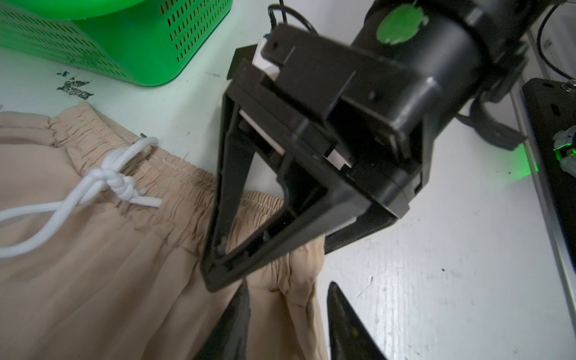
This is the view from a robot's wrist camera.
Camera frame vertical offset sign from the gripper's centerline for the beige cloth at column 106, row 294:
Down.
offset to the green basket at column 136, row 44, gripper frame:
Left by 13 cm; up by 11 cm; forward by 15 cm.
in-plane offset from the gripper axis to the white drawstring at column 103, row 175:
Left by 11 cm; up by 3 cm.
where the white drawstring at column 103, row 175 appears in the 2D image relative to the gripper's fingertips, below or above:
Above.
